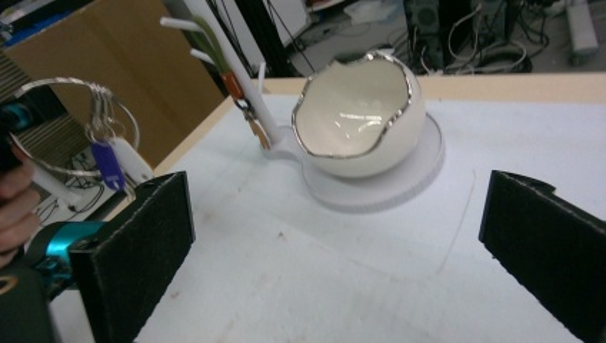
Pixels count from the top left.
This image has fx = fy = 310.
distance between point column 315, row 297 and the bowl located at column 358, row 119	207 millimeters.
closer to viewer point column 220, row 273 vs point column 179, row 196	Point column 179, row 196.
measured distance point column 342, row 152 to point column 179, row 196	299 millimeters.
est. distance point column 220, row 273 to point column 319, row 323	133 millimeters.
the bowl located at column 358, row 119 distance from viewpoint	373 millimeters.
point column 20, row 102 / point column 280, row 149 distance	273 millimeters.
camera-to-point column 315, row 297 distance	280 millimeters.
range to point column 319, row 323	263 millimeters.
